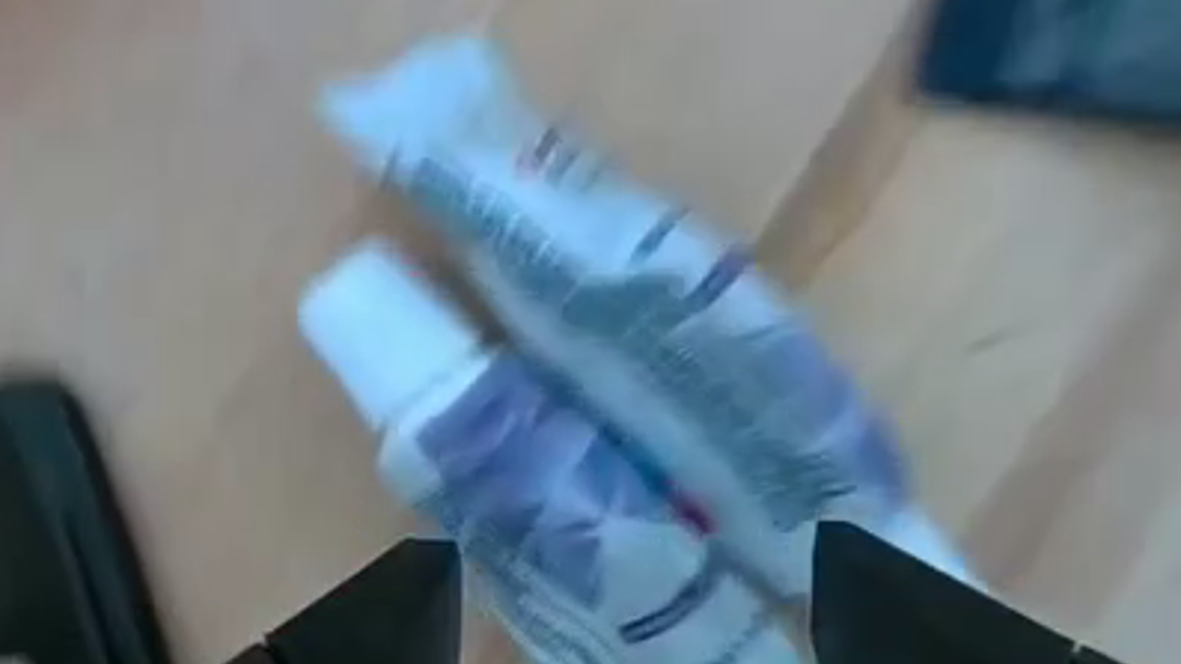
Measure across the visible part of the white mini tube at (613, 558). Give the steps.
Real span ≈ 2.6 cm
Edges: (512, 635), (679, 510)
Apparent span = √((679 - 512)² + (635 - 510)²) = 209 px
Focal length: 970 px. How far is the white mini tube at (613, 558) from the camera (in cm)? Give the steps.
Depth = focal length × real span / apparent span = 970 × 2.6 / 209 = 12.1 cm
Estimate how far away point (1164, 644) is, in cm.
13.6
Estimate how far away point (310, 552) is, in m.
0.133
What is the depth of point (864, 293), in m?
0.134
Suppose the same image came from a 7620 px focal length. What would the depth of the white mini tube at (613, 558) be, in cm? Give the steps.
Depth = focal length × real span / apparent span = 7620 × 2.6 / 209 = 94.8 cm
